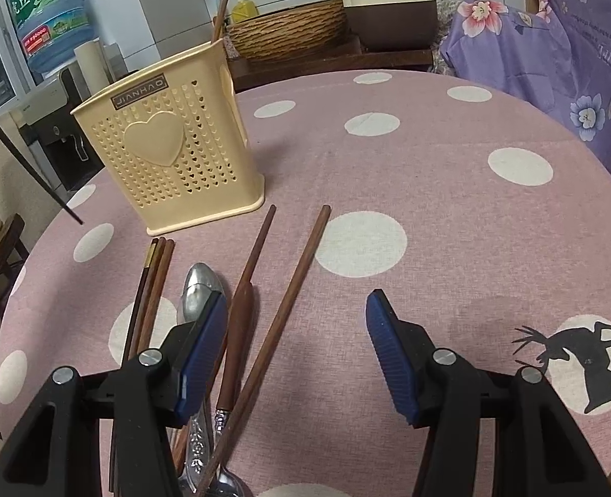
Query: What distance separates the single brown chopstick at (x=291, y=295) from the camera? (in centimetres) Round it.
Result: 21 centimetres.
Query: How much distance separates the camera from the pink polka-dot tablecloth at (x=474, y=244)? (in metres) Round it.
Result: Around 0.21 metres.
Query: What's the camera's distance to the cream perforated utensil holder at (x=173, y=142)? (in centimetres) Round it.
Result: That's 24 centimetres.
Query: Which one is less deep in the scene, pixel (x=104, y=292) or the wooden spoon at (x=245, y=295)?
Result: The wooden spoon at (x=245, y=295).
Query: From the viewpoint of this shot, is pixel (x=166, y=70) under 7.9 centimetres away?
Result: No
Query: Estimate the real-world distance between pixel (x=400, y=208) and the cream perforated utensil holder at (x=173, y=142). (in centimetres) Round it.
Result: Close to 20 centimetres.
